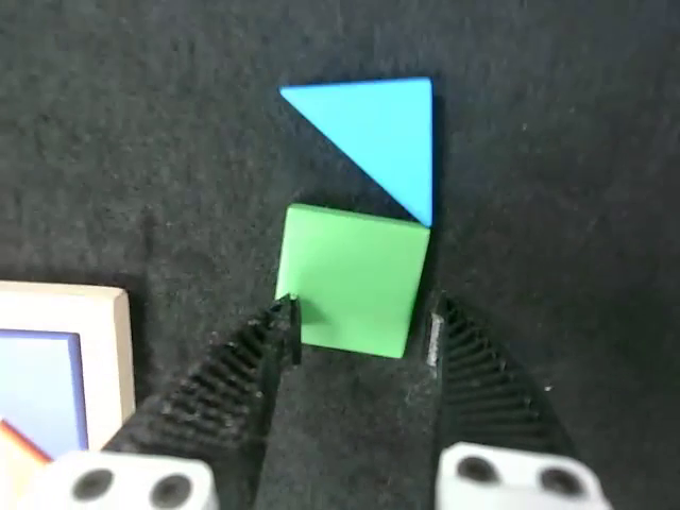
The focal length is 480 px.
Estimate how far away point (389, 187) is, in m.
0.115
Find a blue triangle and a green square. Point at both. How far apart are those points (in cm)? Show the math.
Blue triangle: pixel (378, 121), depth ≈ 11.1 cm
Green square: pixel (351, 265), depth ≈ 12.0 cm
Difference across the image ≈ 3.4 cm
Depth difference = 12.0 - 11.1 = 0.9 cm
Straight-line distance = √(difference across the image² + depth difference²) = √(3.4² + 0.9²) = 3.5 cm
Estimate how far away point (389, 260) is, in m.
0.119
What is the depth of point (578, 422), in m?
0.140
